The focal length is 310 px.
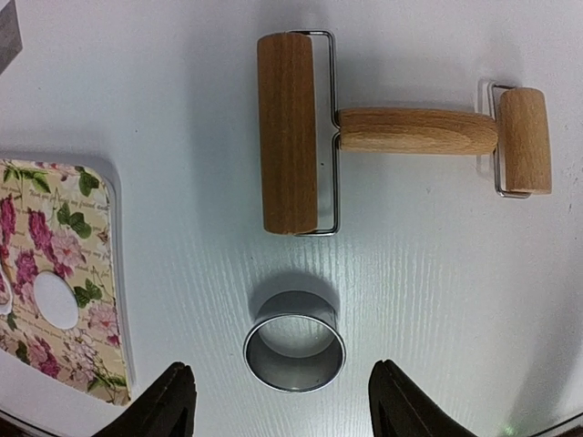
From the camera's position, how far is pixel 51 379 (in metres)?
0.251

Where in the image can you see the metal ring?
[293,341]

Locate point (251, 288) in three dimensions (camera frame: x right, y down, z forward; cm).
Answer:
(-2.2, 4.5, 20.1)

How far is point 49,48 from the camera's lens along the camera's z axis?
0.175 m

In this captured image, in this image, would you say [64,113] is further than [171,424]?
Yes

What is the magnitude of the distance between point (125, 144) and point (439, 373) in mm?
285

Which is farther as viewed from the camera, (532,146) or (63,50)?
(63,50)

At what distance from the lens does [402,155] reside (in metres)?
0.175

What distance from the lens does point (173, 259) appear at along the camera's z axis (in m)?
0.201

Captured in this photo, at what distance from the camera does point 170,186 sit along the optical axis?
19.1 cm

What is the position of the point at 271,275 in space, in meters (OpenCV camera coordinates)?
(-0.009, 0.036, 0.197)

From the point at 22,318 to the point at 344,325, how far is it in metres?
0.310

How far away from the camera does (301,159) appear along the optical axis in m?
0.154

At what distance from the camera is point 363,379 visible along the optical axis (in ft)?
0.692

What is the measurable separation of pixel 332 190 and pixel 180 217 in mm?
97

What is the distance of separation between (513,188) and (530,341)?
15.1 cm

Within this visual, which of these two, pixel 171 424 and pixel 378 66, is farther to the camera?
pixel 378 66

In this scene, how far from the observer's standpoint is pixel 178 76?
0.175 m
